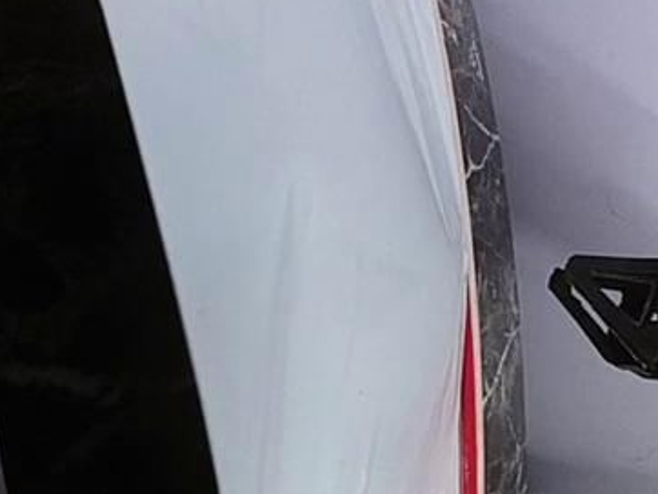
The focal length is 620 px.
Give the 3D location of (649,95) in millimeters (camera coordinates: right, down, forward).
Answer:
(322, -150, 556)

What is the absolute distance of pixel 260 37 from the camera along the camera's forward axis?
194 mm

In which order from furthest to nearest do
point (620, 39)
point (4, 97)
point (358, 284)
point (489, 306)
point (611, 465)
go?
1. point (611, 465)
2. point (620, 39)
3. point (489, 306)
4. point (358, 284)
5. point (4, 97)

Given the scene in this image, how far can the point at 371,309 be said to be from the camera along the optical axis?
0.25 meters

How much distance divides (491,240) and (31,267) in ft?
1.35

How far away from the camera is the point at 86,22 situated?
139 millimetres

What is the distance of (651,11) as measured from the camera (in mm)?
544

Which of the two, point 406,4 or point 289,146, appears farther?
point 406,4

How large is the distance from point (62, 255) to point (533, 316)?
0.58 metres

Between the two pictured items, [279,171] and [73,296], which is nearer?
[73,296]

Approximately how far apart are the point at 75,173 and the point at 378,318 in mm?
150

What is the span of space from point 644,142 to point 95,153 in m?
0.57

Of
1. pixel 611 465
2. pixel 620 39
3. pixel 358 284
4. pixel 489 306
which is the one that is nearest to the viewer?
pixel 358 284

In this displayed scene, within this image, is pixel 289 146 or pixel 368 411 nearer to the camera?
pixel 289 146

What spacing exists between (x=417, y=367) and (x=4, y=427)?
208 millimetres

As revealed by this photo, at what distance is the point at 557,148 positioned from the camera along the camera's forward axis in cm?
60.3

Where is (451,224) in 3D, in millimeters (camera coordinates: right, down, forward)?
(69, -13, 346)

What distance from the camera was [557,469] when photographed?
0.64 metres

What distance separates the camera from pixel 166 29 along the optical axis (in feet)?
0.52

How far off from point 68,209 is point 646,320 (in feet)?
1.12

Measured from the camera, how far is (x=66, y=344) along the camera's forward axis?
127 millimetres

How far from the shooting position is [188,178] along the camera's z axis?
16.0 cm

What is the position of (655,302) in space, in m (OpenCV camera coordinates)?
(0.201, 0.031, 0.348)
